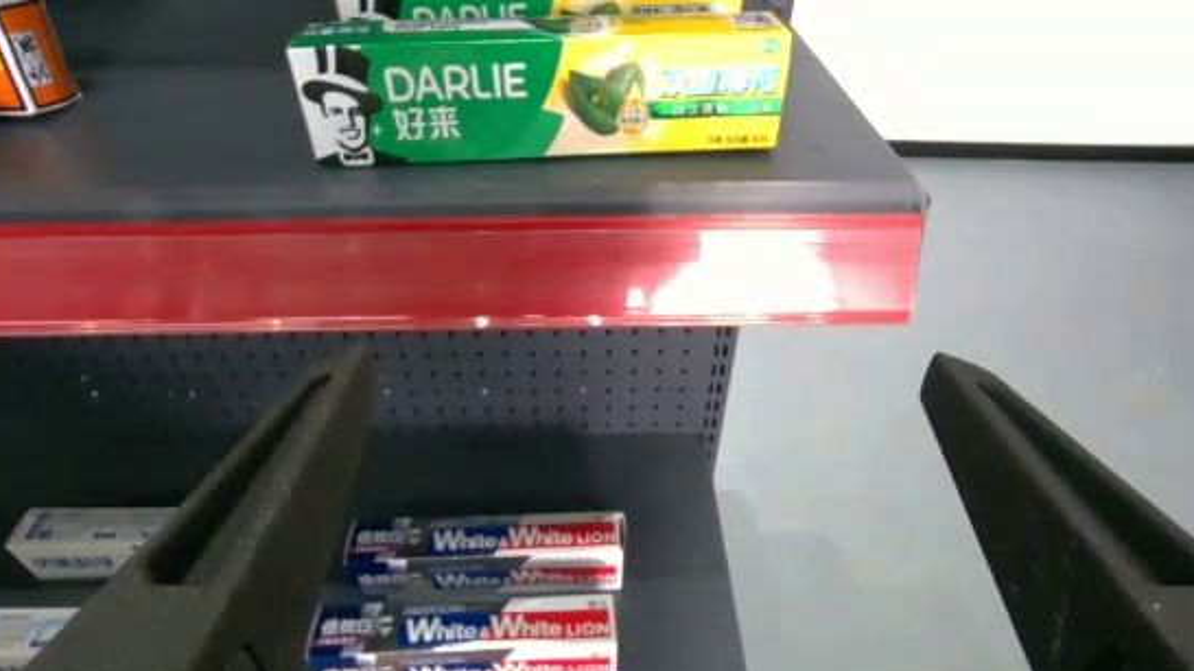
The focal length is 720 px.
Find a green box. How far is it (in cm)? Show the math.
Pixel: (536, 92)
Opposite edges: (299, 92), (788, 84)
Span in the image = √((788 - 299)² + (92 - 84)²) = 489 px
Real span ≈ 18.6 cm
Distance = focal length · real span / span in the image = 720 · 18.6 / 489 = 27.4 cm
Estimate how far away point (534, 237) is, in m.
0.258
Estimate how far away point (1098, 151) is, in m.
2.113
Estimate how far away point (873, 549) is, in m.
1.153
